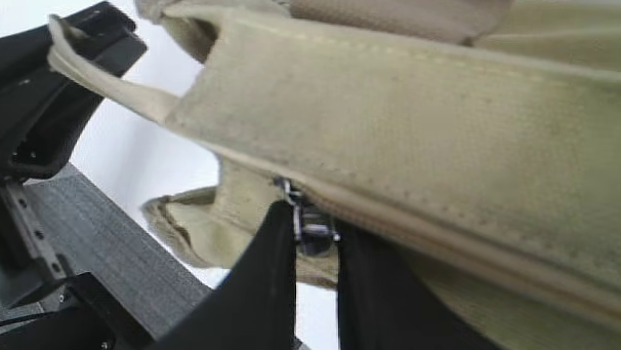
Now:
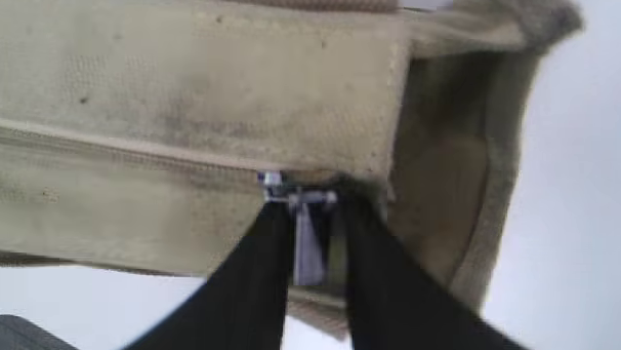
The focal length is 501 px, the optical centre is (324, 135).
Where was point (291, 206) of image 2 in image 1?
moved
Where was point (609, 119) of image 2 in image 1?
out of view
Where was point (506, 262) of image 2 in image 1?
out of view
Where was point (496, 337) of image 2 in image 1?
on the gripper
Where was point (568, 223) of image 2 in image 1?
out of view
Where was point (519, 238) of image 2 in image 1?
out of view
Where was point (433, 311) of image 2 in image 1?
on the gripper
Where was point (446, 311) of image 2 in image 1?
on the gripper
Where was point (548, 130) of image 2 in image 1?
out of view
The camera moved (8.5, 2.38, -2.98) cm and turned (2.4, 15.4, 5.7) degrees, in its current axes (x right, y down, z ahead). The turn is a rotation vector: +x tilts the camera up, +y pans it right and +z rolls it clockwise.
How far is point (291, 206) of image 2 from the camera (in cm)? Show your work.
Same point in image 1: it moved, so can't triangulate
Estimated depth: about 11.2 cm
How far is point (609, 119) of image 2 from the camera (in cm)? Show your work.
Same point in image 1: out of view, so can't triangulate
Estimated depth: about 27.3 cm
